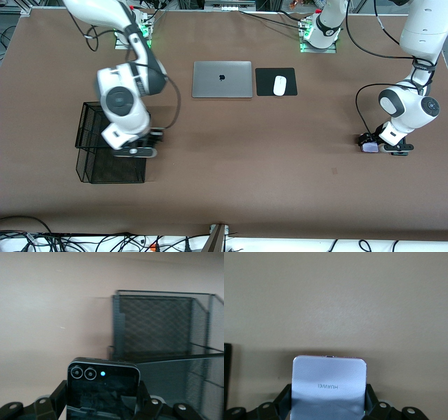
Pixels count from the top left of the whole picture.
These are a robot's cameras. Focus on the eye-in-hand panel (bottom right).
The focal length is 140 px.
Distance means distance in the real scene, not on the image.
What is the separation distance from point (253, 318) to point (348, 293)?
110 mm

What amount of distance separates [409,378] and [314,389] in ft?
0.36

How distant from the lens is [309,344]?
152mm

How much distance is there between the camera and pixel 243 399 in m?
0.15

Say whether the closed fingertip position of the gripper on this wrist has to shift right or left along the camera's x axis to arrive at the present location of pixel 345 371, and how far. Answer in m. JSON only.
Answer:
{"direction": "right", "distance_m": 0.018}

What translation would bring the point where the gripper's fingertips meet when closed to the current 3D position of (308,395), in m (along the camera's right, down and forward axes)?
(-0.017, -0.007, -0.034)

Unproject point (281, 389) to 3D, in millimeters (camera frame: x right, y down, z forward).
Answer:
(-62, 58, 150)

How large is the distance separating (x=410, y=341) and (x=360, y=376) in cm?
7.7

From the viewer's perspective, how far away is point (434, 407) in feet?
0.52

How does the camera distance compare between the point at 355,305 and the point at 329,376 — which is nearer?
the point at 329,376

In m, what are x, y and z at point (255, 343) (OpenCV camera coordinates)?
(-0.091, 0.007, 0.149)

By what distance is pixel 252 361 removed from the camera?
14.9 cm

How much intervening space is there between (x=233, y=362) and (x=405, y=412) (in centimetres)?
17.3

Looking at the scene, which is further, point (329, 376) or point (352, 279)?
point (352, 279)

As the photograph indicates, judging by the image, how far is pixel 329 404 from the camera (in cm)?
13.0

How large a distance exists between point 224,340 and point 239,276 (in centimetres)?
7.2

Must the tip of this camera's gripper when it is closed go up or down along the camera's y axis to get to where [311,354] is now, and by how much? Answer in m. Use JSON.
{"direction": "up", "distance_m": 0.043}

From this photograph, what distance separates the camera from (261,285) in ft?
0.49

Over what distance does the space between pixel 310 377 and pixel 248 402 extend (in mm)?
81

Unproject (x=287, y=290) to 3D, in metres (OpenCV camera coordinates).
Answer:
(-0.056, -0.053, 0.152)

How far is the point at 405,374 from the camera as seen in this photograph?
0.16m

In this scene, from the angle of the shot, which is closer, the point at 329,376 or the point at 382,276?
the point at 329,376

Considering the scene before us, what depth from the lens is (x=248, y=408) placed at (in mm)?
148

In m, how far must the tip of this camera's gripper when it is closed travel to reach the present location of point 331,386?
0.04

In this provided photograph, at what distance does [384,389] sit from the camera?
156mm
